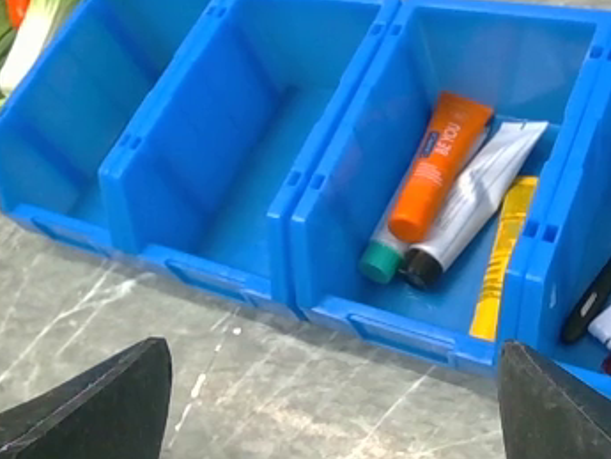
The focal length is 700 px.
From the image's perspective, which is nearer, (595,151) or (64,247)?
(595,151)

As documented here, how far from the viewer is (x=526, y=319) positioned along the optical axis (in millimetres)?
383

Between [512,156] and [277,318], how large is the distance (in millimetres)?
218

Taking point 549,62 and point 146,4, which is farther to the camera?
point 146,4

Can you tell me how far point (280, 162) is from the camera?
0.62 meters

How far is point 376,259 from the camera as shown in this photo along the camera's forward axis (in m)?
0.50

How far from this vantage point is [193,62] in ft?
1.83

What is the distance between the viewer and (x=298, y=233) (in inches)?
17.61

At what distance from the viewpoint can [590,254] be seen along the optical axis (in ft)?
1.56

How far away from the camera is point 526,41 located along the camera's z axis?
0.49 metres

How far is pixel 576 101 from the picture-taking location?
1.379 ft

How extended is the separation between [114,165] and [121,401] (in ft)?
1.40

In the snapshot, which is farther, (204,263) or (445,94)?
(445,94)

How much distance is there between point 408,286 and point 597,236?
14.0 centimetres

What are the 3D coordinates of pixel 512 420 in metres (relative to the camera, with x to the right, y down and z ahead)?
(0.040, 0.037, 0.129)

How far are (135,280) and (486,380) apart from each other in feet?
1.03

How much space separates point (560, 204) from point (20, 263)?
501mm

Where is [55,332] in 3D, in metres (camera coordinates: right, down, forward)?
(-0.215, 0.089, 0.611)

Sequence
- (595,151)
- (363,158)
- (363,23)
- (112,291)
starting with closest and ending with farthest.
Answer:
(595,151) → (363,158) → (363,23) → (112,291)

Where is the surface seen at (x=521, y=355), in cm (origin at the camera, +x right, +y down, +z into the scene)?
(4.1, 2.4, 12.8)

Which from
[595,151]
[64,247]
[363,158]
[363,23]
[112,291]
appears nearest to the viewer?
[595,151]

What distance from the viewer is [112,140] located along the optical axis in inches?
27.78

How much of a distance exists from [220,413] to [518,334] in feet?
0.78
